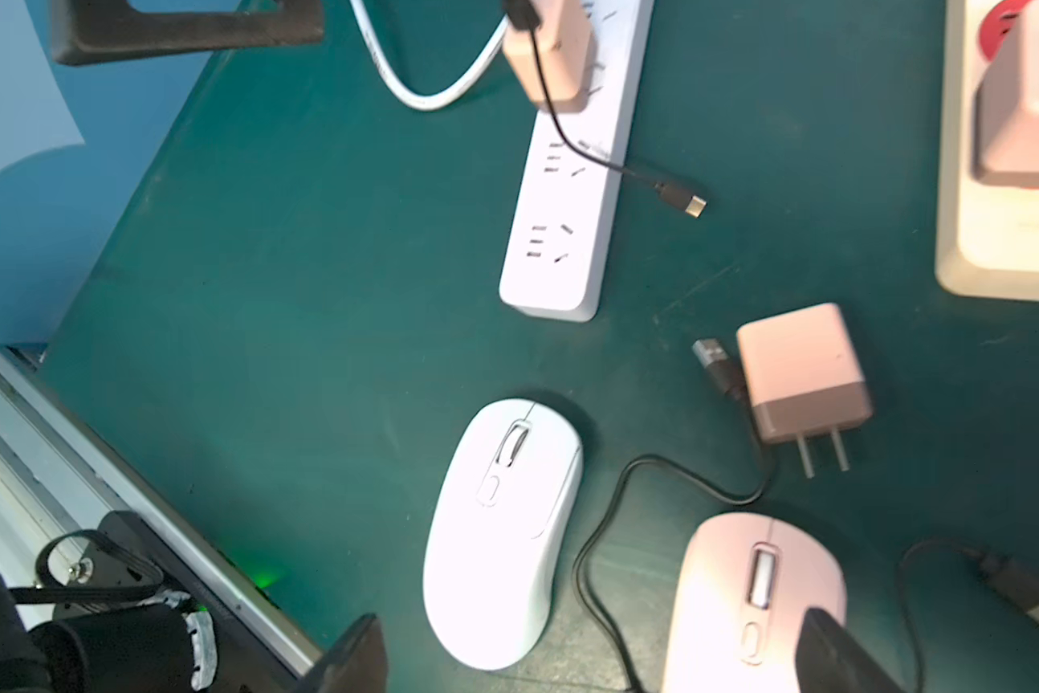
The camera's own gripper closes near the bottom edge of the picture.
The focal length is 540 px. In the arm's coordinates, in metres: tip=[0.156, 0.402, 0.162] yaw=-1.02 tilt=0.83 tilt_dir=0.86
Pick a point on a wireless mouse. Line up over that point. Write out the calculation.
Wireless mouse: at (517, 463)
Going straight down, the gripper lands at: (680, 597)
Offset right in the image: about -0.069 m
Offset up in the image: about 0.048 m
Image right, in the arm's axes = (cos(yaw), sin(yaw)) = (cos(-1.02), sin(-1.02)) = (0.523, -0.852)
Image up, in the arm's axes = (-sin(yaw), cos(yaw)) = (0.852, 0.523)
Move = offset right * image right + offset up * image up = -0.069 * (0.523, -0.852) + 0.048 * (0.852, 0.523) = (0.005, 0.084) m
Goal = tip + move = (0.156, 0.402) + (0.005, 0.084) = (0.161, 0.486) m
Distance to move = sqrt(0.005^2 + 0.084^2) = 0.084 m
Lined up to begin with (within 0.02 m)? 0.084 >= 0.02, so no
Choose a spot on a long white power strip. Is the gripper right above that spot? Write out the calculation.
Long white power strip: at (560, 236)
Going straight down, the gripper lands at: (680, 597)
Offset right in the image: about -0.052 m
Offset up in the image: about 0.150 m
Image right, in the arm's axes = (cos(yaw), sin(yaw)) = (cos(-1.02), sin(-1.02)) = (0.523, -0.852)
Image up, in the arm's axes = (-sin(yaw), cos(yaw)) = (0.852, 0.523)
Move = offset right * image right + offset up * image up = -0.052 * (0.523, -0.852) + 0.150 * (0.852, 0.523) = (0.101, 0.123) m
Goal = tip + move = (0.156, 0.402) + (0.101, 0.123) = (0.257, 0.525) m
Distance to move = sqrt(0.101^2 + 0.123^2) = 0.159 m
Lined up (within 0.02 m)? 0.159 >= 0.02, so no
